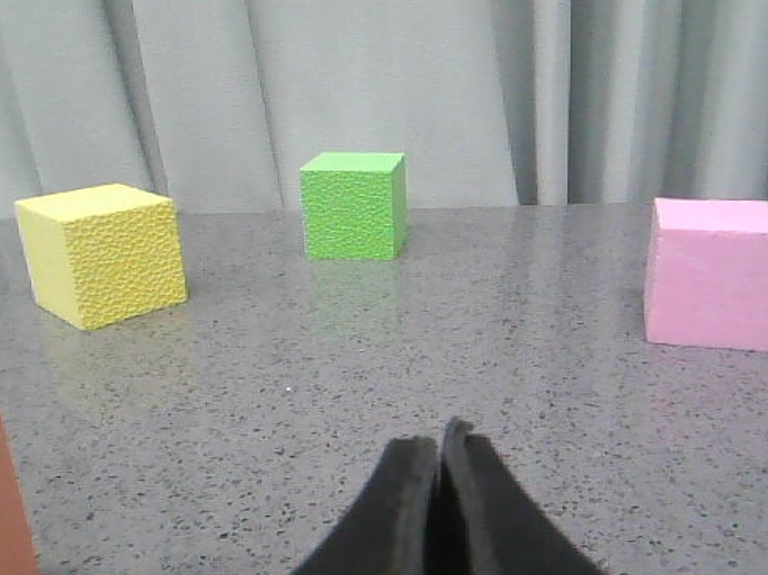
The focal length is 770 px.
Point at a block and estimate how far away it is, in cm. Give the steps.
Location: (102, 248)
Opposite edges: (29, 269), (179, 243)
Span in the image = √((179 − 29)² + (269 − 243)²) = 152 px
Real span ≈ 8.2 cm
Distance = focal length × real span / span in the image = 770 × 8.2 / 152 = 41.5 cm
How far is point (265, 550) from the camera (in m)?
0.241
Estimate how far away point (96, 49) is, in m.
0.573
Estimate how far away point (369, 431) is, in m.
0.306
